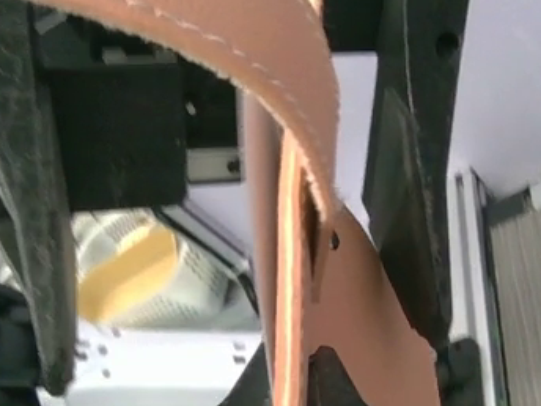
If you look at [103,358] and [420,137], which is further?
[103,358]

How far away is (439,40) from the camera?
0.622ft

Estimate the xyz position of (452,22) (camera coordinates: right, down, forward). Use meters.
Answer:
(0.049, -0.048, 0.187)

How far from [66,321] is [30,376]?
0.305 m

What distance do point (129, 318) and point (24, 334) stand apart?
424 millimetres

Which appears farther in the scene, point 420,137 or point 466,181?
point 466,181

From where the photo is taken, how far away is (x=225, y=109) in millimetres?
223

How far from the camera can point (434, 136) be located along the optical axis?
0.597 feet

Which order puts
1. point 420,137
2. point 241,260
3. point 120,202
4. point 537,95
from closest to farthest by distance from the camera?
point 420,137 < point 120,202 < point 537,95 < point 241,260

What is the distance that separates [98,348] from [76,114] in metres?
0.274

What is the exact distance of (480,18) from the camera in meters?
0.602

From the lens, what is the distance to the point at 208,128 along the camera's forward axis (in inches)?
8.83

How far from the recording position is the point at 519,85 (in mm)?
639

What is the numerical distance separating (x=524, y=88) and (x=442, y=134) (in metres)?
0.506

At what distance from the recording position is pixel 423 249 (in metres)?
0.174

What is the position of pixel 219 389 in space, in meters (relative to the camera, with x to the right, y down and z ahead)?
(-0.033, 0.120, 0.431)

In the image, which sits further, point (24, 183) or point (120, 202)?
point (120, 202)

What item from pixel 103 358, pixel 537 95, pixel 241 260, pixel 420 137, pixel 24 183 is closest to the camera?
pixel 24 183

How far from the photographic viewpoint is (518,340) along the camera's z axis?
540 millimetres

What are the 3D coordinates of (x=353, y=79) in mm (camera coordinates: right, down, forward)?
(80, -117, 664)

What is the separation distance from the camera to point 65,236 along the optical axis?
165 mm

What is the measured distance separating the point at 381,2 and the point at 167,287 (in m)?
0.683

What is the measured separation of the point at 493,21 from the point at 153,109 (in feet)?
1.568
